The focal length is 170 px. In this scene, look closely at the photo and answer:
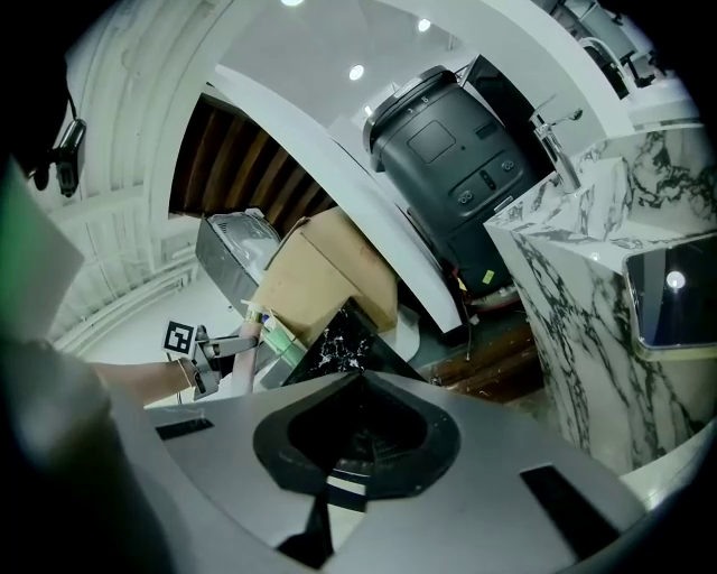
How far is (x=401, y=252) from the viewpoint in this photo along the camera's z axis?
0.644 metres

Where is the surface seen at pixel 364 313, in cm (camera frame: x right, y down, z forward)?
(1.1, 8.1, 55.3)

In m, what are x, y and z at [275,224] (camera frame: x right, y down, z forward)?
(-1.218, -0.904, 2.150)

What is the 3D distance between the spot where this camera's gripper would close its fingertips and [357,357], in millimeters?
340

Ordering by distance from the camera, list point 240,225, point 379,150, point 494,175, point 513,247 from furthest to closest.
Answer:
point 240,225 → point 379,150 → point 494,175 → point 513,247

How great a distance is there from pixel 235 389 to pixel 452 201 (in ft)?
2.862

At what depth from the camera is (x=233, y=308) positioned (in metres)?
2.485

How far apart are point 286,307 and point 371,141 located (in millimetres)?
777

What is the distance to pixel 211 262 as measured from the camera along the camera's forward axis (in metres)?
1.115

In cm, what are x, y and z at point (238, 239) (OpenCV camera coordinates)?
(-93.2, -37.4, 108.5)

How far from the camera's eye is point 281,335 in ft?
2.055

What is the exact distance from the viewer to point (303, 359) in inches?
12.24

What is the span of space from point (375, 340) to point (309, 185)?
7.067 ft

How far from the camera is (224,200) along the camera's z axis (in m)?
1.548

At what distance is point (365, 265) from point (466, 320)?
1.766 ft

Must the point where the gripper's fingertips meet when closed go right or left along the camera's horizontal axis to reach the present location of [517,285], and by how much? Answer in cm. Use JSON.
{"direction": "right", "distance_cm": 40.1}

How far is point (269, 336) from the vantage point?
2.010ft

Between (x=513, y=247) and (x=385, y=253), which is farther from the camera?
(x=385, y=253)

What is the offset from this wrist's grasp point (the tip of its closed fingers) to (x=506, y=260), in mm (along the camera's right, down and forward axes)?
(344, -118, 211)

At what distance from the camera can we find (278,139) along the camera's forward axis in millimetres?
560

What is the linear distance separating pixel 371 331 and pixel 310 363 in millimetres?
249

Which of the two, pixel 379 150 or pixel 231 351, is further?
pixel 379 150

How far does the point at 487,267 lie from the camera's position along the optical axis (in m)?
0.614

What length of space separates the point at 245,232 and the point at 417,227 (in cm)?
153.9

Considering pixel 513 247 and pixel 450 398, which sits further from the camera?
pixel 513 247

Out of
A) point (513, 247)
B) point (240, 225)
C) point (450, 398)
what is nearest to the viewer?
point (450, 398)

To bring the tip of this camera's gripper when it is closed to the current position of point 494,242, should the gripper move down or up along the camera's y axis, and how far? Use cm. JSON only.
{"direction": "up", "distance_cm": 16.1}
